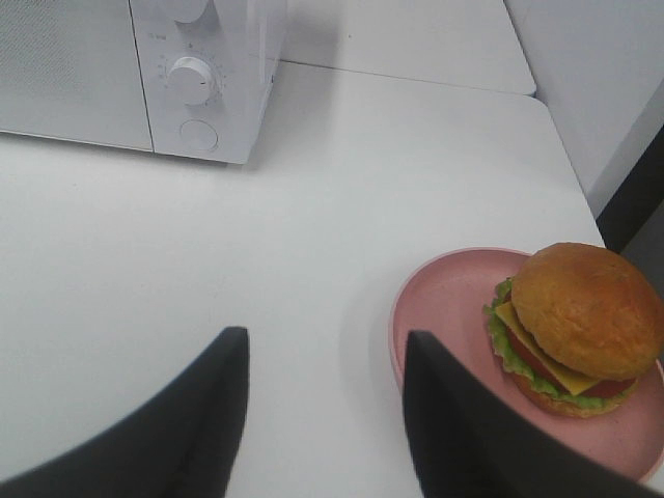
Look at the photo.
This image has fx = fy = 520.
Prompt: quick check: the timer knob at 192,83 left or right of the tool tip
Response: left

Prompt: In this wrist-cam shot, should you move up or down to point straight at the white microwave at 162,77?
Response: up

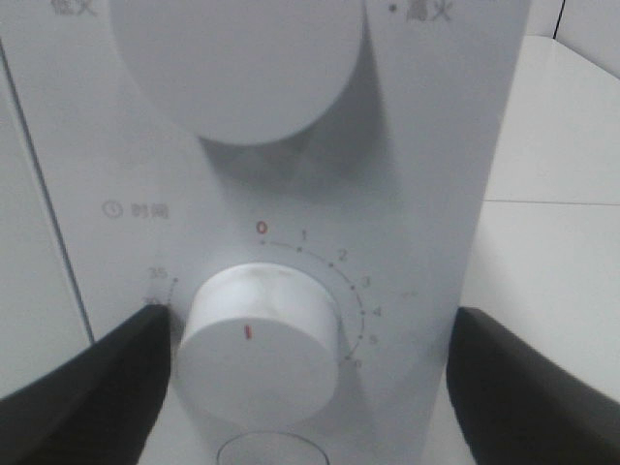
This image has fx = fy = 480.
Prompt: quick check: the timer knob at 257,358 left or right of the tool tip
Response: left

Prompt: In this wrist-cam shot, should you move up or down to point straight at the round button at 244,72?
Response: up

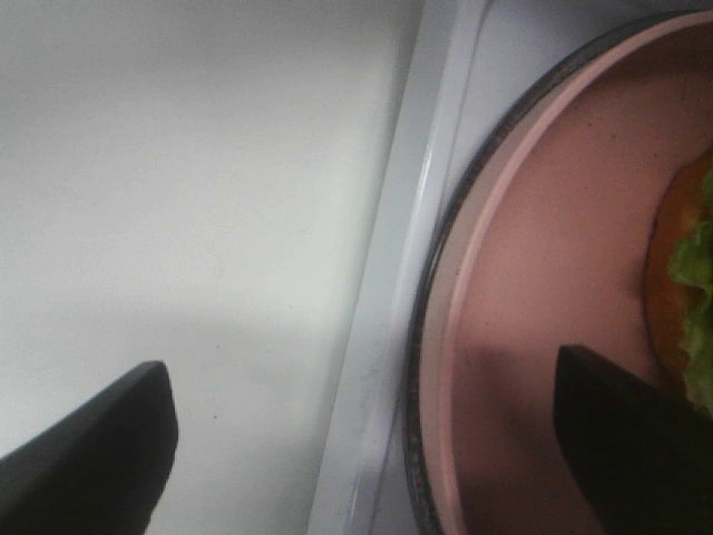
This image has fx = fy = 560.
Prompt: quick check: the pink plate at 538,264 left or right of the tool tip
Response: right

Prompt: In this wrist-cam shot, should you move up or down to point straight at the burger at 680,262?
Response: up

